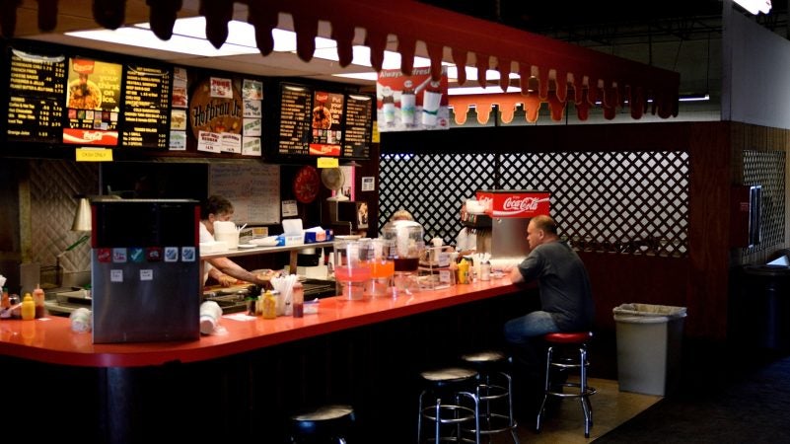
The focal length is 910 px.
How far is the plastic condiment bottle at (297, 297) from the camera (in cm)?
499.2
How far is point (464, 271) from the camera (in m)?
6.50
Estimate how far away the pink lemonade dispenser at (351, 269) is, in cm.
564.1
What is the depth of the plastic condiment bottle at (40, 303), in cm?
505.9
